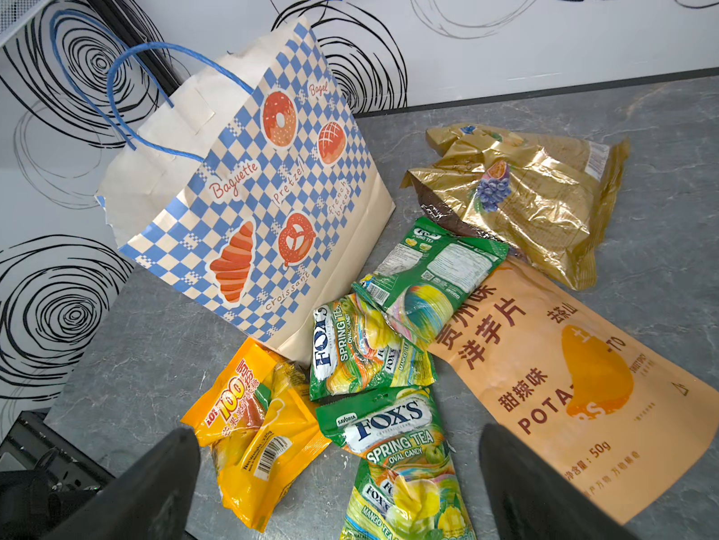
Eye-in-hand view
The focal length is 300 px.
> To make 'the orange-tan pouch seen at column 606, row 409 is ___ the camera than the green snack pack seen at column 435, row 267' true, which would you put in the blank, farther from or closer to?
closer to
> To touch the orange-tan pouch and then the green snack pack seen at column 435, row 267, should the gripper travel to the left or right?
left
> First claim: the green snack pack seen at column 435, row 267 is closer to the camera than the orange-tan pouch. Second claim: the orange-tan pouch is closer to the camera than the green snack pack seen at column 435, row 267. Which should be rejected, the second claim or the first claim?
the first claim
> Moving the orange-tan pouch away from the photo's centre by pulling: which side is the puller on, right or left?
right
> If the robot kept only the right half of the image, would the gold foil pack seen at column 528, row 190 still be visible?
yes
> If the picture loses rows of pixels from its bottom, does the orange-tan pouch outlast the gold foil pack seen at column 528, row 190?
no
